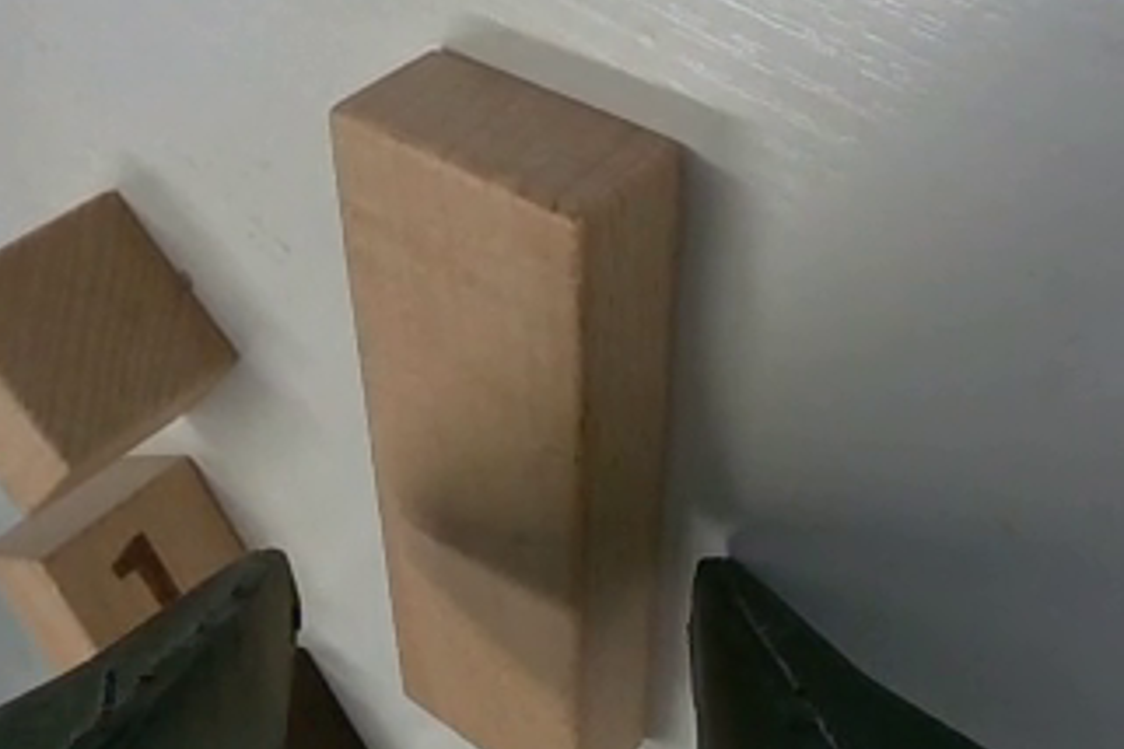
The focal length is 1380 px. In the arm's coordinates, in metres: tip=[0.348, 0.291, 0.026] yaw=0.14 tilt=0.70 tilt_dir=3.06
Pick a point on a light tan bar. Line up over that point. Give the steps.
Light tan bar: pixel (505, 390)
Spot straight below the gripper: (495, 582)
Error right in the image ~ 0.003 m
Error up in the image ~ 0.030 m
Image right, in the arm's axes = (cos(yaw), sin(yaw)) = (cos(0.14), sin(0.14)) = (0.990, 0.140)
Image up, in the arm's axes = (-sin(yaw), cos(yaw)) = (-0.140, 0.990)
Move = error right * image right + error up * image up = 0.003 * (0.990, 0.140) + 0.030 * (-0.140, 0.990) = (-0.001, 0.030) m
New position = tip + move = (0.348, 0.291) + (-0.001, 0.030) = (0.347, 0.321) m
Length of the move = sqrt((-0.001)**2 + 0.030**2) = 0.030 m
Lined up before moving (within 0.02 m)? 0.030 >= 0.02, so no
